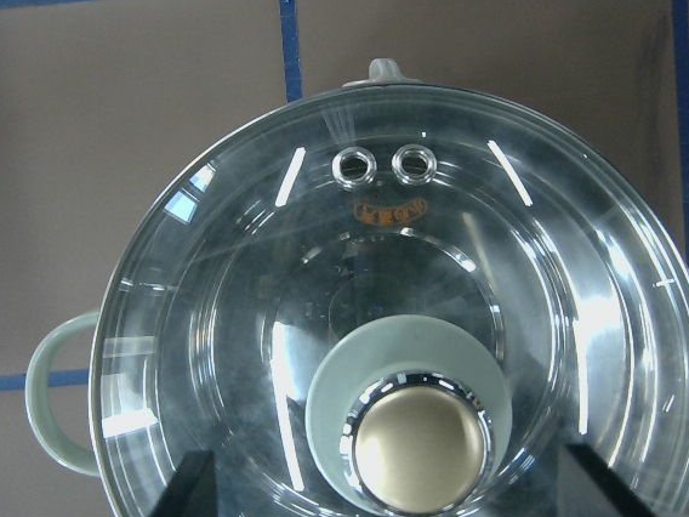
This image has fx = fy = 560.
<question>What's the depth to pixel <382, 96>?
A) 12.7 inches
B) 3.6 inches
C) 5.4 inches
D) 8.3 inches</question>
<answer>D</answer>
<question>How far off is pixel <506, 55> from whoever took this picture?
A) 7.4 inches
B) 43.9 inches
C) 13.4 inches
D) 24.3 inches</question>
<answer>C</answer>
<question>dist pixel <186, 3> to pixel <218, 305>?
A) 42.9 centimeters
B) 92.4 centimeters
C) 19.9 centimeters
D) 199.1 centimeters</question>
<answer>C</answer>
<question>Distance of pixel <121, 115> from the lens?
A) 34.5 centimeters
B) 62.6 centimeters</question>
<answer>A</answer>
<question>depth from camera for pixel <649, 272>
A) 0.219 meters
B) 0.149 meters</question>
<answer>A</answer>
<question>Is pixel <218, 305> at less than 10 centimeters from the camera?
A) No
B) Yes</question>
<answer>A</answer>
